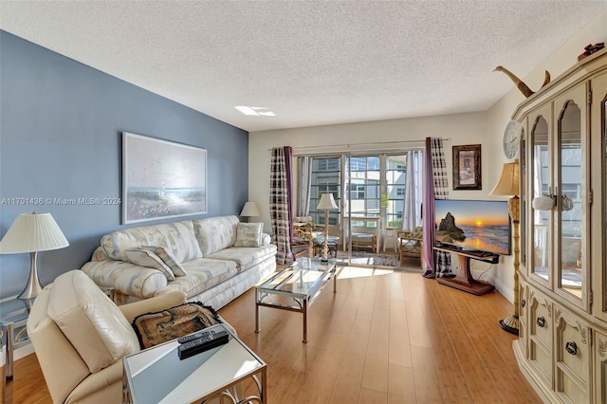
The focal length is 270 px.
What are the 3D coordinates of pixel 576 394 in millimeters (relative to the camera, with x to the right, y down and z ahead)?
(1466, 1033, 1436)

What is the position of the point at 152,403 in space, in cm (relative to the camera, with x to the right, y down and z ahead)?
(-59, 78, 104)

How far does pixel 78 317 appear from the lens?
1141 millimetres

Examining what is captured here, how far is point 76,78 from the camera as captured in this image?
2508 mm

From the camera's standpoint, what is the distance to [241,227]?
4.37m

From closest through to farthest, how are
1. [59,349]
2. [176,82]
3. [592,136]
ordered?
[59,349] → [592,136] → [176,82]

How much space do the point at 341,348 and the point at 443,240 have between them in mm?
2459

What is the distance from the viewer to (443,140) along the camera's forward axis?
420cm

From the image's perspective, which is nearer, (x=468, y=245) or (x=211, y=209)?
(x=468, y=245)

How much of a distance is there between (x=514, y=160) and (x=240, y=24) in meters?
2.97

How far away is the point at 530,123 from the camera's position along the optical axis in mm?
1865

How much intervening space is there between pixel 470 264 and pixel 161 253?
4.25 m

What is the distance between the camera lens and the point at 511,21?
189 centimetres

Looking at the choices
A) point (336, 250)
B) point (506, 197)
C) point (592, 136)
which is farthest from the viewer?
point (336, 250)

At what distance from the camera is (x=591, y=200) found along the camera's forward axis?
1.33 m

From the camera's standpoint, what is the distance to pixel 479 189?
402 cm

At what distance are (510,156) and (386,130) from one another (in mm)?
1812

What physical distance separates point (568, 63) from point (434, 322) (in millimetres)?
2556

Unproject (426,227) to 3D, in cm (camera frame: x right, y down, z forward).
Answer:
(199, 41, 432)

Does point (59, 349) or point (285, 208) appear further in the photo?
point (285, 208)

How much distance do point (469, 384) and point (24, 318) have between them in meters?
3.01

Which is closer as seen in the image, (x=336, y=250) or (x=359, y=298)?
(x=359, y=298)

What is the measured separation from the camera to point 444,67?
2592 millimetres
